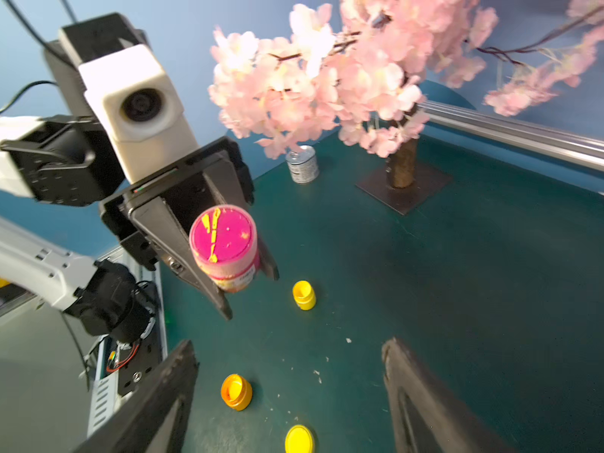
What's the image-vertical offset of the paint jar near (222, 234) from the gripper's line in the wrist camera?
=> 2.8 cm up
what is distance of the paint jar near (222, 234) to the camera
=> 11.5 cm
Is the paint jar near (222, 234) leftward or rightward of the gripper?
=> Left
